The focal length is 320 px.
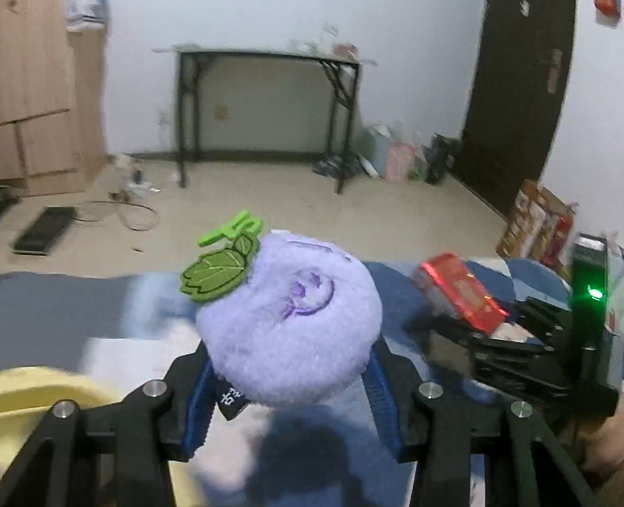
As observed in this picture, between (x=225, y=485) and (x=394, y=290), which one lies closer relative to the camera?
(x=225, y=485)

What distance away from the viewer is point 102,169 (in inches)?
60.17

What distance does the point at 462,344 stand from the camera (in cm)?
22.9

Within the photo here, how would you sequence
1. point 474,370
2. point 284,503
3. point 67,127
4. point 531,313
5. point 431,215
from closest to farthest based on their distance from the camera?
point 284,503 < point 474,370 < point 531,313 < point 67,127 < point 431,215

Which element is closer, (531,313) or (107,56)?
(531,313)

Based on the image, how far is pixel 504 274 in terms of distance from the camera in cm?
39.6

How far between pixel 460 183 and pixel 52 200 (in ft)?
8.472

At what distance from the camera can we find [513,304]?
0.881 feet

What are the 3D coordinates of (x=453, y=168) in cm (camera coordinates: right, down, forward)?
(106.3, -62.3, 216.2)

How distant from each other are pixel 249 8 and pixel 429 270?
1768mm

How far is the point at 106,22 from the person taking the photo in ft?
3.749

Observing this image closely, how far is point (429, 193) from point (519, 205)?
2.306 ft

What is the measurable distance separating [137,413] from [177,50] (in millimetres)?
1483

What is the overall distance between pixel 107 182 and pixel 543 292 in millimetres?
1823

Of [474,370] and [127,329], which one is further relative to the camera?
[127,329]

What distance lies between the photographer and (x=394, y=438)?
0.234 feet

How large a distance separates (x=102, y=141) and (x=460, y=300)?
1.950 m

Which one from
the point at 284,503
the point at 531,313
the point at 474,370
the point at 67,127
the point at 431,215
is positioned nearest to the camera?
the point at 284,503

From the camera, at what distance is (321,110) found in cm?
180.1

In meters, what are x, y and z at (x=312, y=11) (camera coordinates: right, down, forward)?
(0.028, -1.356, 1.424)

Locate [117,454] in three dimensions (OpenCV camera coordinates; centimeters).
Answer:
(-4.1, 4.5, 5.0)

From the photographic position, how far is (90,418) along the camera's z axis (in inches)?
2.41

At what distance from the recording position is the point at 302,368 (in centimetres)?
9.5
